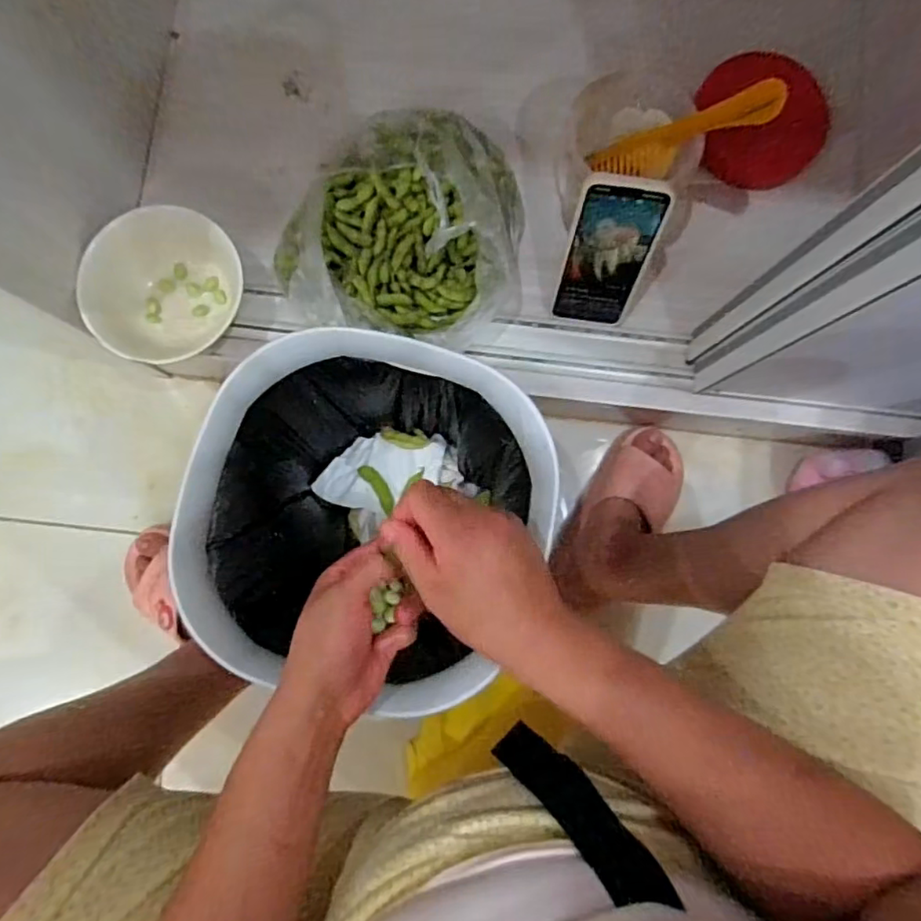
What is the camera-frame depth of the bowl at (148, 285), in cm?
59.7
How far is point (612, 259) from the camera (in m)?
0.560
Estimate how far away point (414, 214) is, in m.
0.544
